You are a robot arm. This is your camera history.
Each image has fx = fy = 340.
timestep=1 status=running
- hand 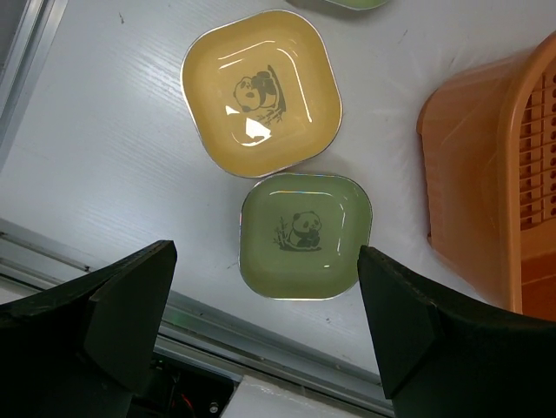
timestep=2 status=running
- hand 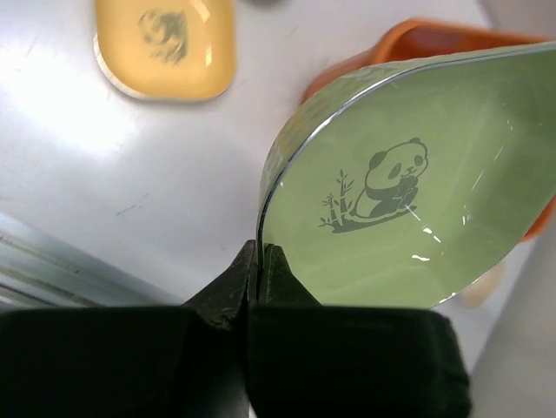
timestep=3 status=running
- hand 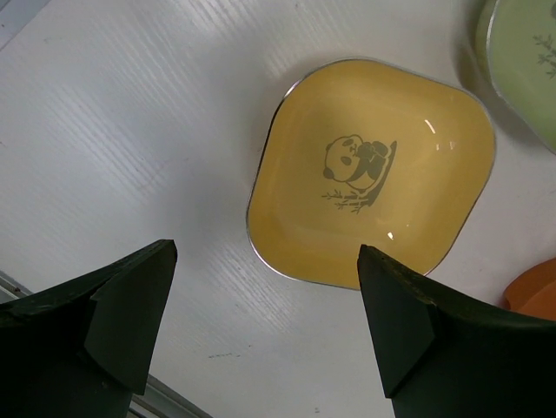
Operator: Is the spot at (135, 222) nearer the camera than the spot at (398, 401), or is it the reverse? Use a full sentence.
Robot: Out of the spot at (135, 222) and the spot at (398, 401), closest to the camera is the spot at (398, 401).
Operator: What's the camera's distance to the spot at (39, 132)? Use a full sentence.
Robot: The spot at (39, 132) sits 8.2in from the camera.
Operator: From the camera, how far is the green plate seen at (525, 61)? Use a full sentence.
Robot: The green plate seen at (525, 61) lies at roughly 8.5in from the camera.
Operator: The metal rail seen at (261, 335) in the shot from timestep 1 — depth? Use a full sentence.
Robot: The metal rail seen at (261, 335) in the shot from timestep 1 has a depth from the camera of 17.0in.
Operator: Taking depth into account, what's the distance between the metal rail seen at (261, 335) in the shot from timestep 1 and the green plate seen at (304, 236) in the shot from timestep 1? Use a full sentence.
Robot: A straight line from the metal rail seen at (261, 335) in the shot from timestep 1 to the green plate seen at (304, 236) in the shot from timestep 1 would be 5.6in long.
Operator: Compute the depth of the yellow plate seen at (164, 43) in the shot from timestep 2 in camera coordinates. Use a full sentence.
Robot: The distance between the lens and the yellow plate seen at (164, 43) in the shot from timestep 2 is 14.7in.
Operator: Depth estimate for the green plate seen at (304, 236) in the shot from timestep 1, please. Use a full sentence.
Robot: Along the camera's viewing axis, the green plate seen at (304, 236) in the shot from timestep 1 is 15.9in out.
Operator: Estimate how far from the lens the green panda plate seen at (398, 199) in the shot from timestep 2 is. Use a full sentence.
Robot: The green panda plate seen at (398, 199) in the shot from timestep 2 sits 7.3in from the camera.
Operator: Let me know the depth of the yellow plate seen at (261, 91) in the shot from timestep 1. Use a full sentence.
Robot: The range from the camera to the yellow plate seen at (261, 91) in the shot from timestep 1 is 14.0in.
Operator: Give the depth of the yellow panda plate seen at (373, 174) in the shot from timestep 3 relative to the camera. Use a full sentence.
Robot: Seen from the camera, the yellow panda plate seen at (373, 174) in the shot from timestep 3 lies at a depth of 9.4in.
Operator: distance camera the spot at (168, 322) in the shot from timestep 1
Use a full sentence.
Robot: Along the camera's viewing axis, the spot at (168, 322) in the shot from timestep 1 is 16.4in out.
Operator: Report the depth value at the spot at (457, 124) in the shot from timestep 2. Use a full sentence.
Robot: Seen from the camera, the spot at (457, 124) in the shot from timestep 2 lies at a depth of 6.5in.
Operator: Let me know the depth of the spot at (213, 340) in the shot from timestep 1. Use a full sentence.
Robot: The estimated depth of the spot at (213, 340) in the shot from timestep 1 from the camera is 16.8in.
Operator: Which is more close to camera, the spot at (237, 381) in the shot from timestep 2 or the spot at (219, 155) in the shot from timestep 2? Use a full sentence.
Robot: Weighing the spot at (237, 381) in the shot from timestep 2 against the spot at (219, 155) in the shot from timestep 2 for camera distance, the nearer is the spot at (237, 381) in the shot from timestep 2.
